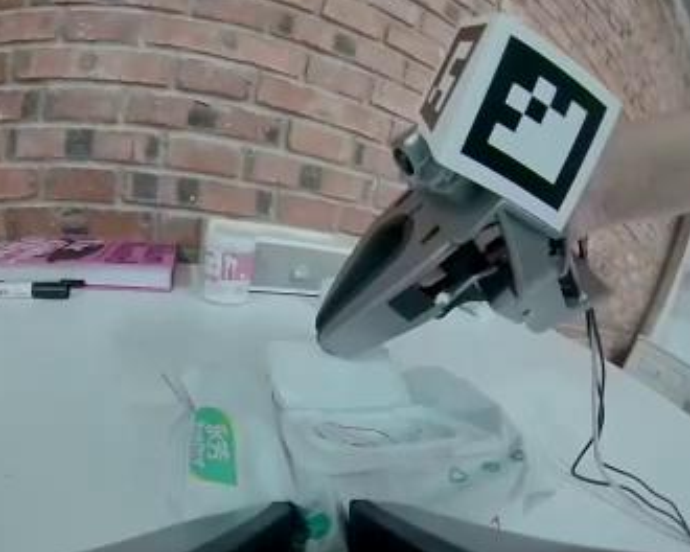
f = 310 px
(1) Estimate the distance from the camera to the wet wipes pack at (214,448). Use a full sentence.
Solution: The camera depth at the wet wipes pack at (214,448) is 10.3 cm.
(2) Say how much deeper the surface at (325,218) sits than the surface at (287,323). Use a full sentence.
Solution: The additional distance from the camera to the surface at (325,218), beyond the surface at (287,323), is 25.2 cm.
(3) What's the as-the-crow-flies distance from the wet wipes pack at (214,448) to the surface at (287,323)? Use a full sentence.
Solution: The straight-line distance between the wet wipes pack at (214,448) and the surface at (287,323) is 22.1 cm.
